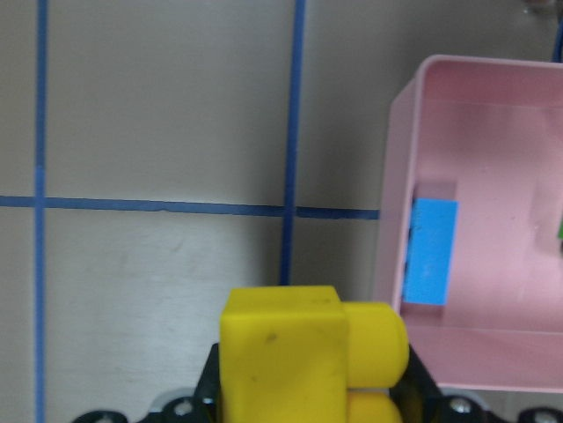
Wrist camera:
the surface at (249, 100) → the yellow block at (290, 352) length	316 mm
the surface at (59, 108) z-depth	388 mm
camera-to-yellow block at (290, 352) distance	112 mm
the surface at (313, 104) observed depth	391 mm
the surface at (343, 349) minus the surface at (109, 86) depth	-273 mm
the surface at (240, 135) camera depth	393 mm
